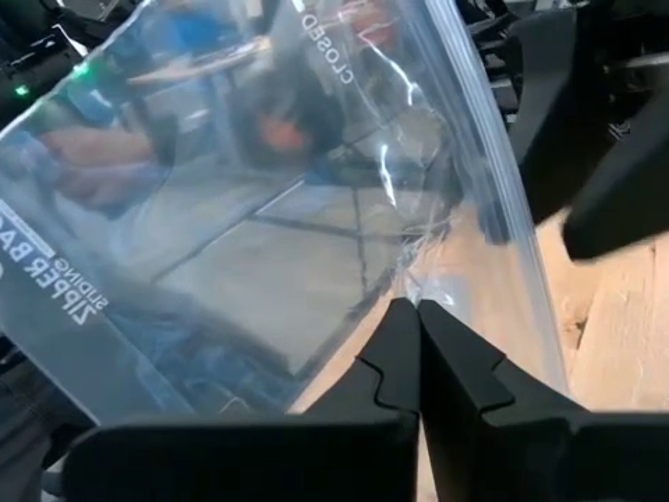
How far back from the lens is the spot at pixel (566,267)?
I'd estimate 40.7 centimetres.
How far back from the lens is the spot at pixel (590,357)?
I'd estimate 31.5 centimetres.
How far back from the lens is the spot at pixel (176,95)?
I'd estimate 10.8 centimetres.
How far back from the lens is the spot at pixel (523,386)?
I'd estimate 6.3 centimetres.
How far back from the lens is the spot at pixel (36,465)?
I'd estimate 57.6 centimetres.
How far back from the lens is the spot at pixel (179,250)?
I'd estimate 10.5 centimetres.
